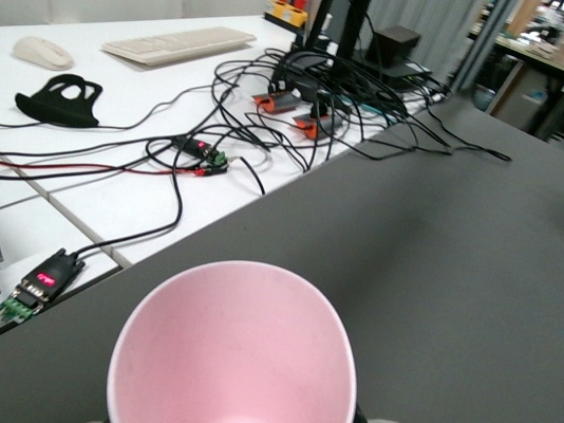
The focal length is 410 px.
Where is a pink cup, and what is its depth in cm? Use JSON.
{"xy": [233, 381], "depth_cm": 16.1}
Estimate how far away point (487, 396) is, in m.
0.436
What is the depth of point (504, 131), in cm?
112.1
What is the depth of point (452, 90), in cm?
124.4
